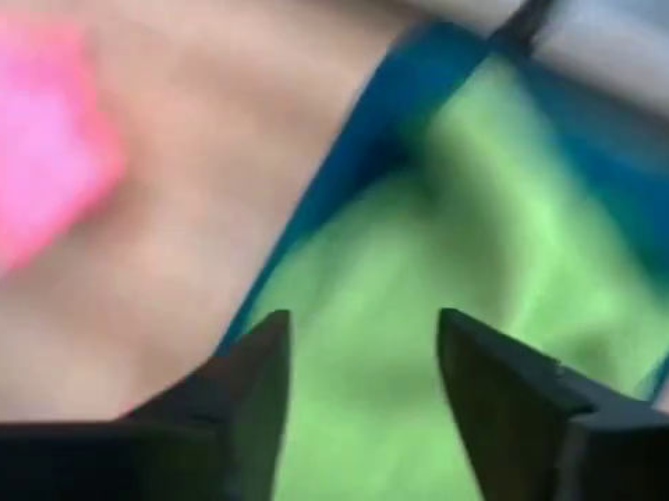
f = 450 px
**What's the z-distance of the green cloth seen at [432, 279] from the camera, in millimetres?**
Looks like 276 millimetres.

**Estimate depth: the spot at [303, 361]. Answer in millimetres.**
Roughly 279 millimetres from the viewpoint.

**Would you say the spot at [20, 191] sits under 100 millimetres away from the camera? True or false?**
false

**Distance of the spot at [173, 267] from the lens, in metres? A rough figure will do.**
0.29 metres or so.

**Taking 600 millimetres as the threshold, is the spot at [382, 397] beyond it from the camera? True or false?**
false

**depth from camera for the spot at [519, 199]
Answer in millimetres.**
About 261 millimetres.

